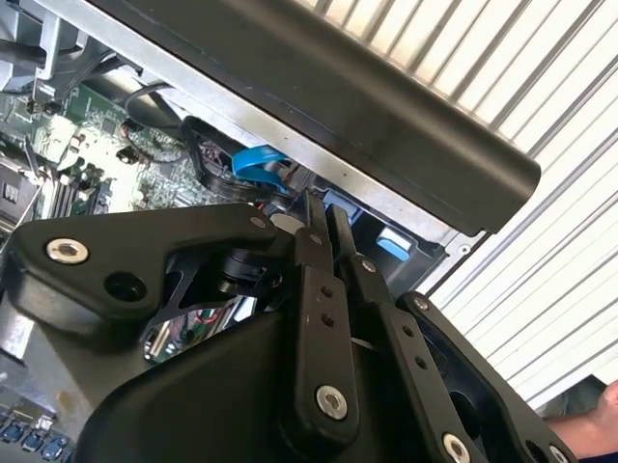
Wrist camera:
Find the distance between pixel <120, 79> and the camera. [cm] Number only. -> 31.8
Kindly provide the distance between pixel <246, 253> and pixel <120, 79>. [cm] Number only. -> 28.7
Quick one: depth of pixel <387, 41>? [cm] Number only. -> 27.3
Give the 3D distance separating pixel <313, 123> and pixel <440, 340>. [cm] Number only. -> 9.1
Pixel <606, 147> is how far from the camera? [cm] Number only. -> 28.4
Need depth of pixel <569, 264> from the camera. [cm] Number only. -> 33.5
Is pixel <313, 123> more than 30 cm from where the picture was taken? Yes or no? -> no
